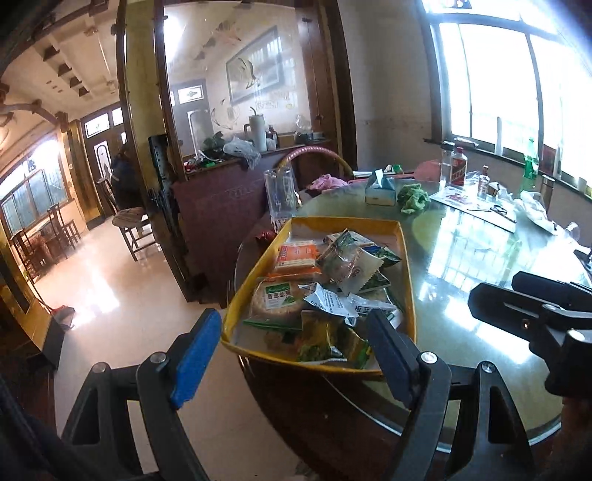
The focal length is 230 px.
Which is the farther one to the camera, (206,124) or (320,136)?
(320,136)

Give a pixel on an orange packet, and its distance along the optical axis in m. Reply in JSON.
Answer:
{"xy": [298, 255], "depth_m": 0.331}

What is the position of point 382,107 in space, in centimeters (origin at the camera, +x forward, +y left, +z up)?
(161.5, -78.3, 125.5)

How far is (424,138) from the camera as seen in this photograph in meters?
1.444

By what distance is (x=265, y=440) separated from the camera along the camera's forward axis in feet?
2.255

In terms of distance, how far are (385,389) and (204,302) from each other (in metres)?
1.419

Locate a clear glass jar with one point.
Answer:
(281, 192)

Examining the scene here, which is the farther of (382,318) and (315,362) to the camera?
(315,362)

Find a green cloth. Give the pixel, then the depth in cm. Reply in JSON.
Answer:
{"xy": [413, 198], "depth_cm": 54.3}

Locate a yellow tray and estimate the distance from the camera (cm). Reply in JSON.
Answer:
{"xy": [403, 265], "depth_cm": 32.0}

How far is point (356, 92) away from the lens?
1.624m

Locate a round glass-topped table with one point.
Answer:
(463,259)

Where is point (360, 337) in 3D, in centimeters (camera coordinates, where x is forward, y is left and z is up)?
(22.6, -7.2, -9.4)

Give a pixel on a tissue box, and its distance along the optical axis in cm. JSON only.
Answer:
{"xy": [381, 189], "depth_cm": 57.3}

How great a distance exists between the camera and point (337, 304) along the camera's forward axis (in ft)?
0.844

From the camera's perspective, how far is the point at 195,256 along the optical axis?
1298mm

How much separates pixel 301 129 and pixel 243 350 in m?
1.633

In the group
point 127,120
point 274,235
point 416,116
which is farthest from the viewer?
point 416,116

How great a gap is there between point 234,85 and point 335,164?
991mm

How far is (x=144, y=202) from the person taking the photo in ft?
3.490

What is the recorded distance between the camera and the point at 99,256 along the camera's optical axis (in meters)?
2.277

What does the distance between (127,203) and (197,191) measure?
1.175m

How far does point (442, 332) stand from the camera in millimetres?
257
